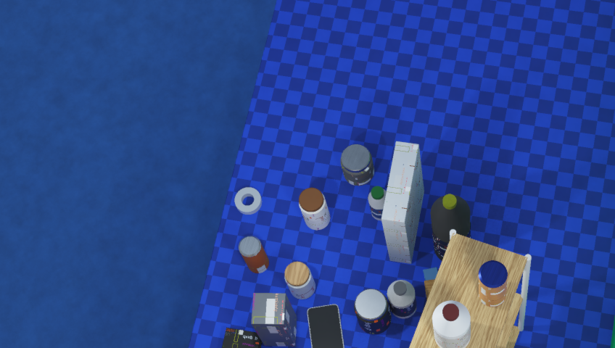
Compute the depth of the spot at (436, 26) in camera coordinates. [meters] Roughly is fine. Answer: 3.3
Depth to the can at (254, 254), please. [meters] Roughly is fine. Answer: 3.0
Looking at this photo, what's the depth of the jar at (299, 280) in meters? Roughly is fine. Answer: 3.0
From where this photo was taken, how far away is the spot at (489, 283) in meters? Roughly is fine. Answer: 2.4
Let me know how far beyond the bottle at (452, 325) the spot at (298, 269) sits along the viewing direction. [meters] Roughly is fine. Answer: 0.7
